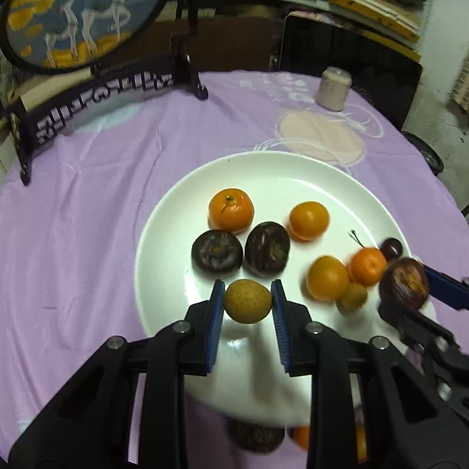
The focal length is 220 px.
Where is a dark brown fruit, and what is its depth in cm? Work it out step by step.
Location: (267, 245)
Endpoints: (267, 221), (267, 275)
Apparent size = 275 - 221 = 54 px
Actual size ≈ 4.3 cm
Depth = focal length × actual size / apparent size = 220 × 4.3 / 54 = 17.5 cm
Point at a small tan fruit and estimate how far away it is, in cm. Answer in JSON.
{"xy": [247, 300], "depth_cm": 10.6}
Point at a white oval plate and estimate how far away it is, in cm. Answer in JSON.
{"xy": [247, 385], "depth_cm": 13.4}
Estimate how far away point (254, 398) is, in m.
0.123
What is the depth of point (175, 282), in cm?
17.1
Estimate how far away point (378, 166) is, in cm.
30.2
